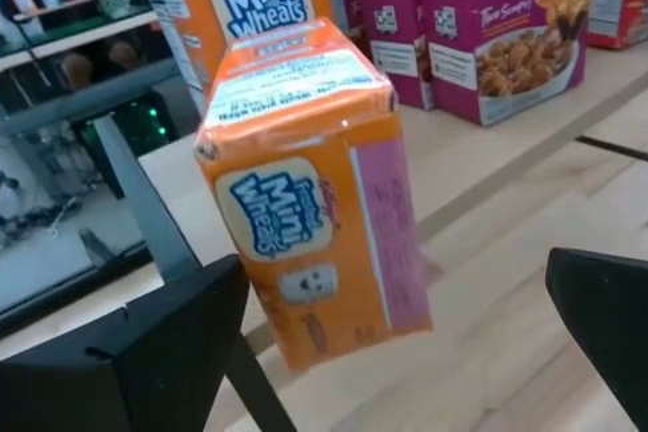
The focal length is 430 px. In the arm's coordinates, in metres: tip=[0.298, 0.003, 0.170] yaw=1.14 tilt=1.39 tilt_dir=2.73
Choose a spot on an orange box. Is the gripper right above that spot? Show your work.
Orange box: pixel (300, 152)
Going straight down, the gripper lands at: (395, 271)
Error right in the image ≈ -0.016 m
Error up in the image ≈ -0.008 m, after correcting for the viewing angle (in raw pixels, the point is above the landing spot)
Image right, in the arm's axes = (cos(yaw), sin(yaw)) = (cos(1.14), sin(1.14)) = (0.418, 0.909)
Image up, in the arm's axes = (-sin(yaw), cos(yaw)) = (-0.909, 0.418)
Move = error right × image right + error up × image up = -0.016 × (0.418, 0.909) + (-0.008) × (-0.909, 0.418) = (0.001, -0.018) m
Goal = tip + move = (0.298, 0.003) + (0.001, -0.018) = (0.299, -0.015) m
Length of the move = √(0.001² + (-0.018)²) = 0.018 m
Lined up (within 0.02 m)? 0.018 < 0.02, so yes
